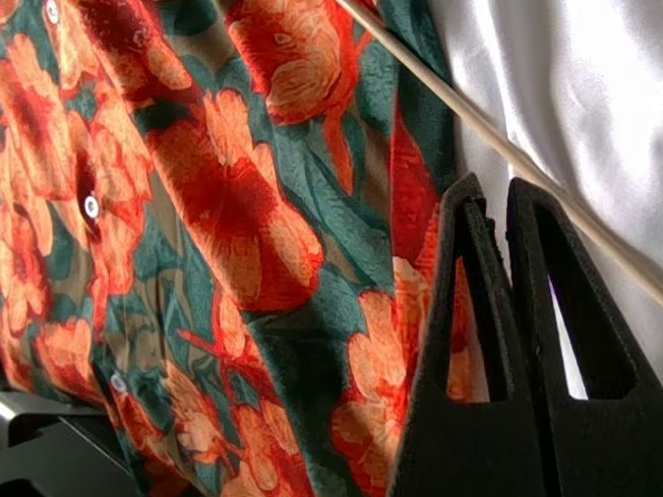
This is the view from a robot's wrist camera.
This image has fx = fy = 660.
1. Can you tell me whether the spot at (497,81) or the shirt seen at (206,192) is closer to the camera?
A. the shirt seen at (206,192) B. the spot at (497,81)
B
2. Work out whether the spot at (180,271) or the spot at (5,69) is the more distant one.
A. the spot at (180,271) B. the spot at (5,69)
B
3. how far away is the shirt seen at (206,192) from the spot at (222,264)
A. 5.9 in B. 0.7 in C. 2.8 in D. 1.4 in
D
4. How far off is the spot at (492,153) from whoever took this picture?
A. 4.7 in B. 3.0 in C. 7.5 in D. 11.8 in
C
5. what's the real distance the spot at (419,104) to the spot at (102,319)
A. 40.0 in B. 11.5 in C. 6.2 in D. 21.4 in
B
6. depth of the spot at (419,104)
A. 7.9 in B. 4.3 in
A
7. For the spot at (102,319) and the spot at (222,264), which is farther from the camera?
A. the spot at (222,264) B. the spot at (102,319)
B
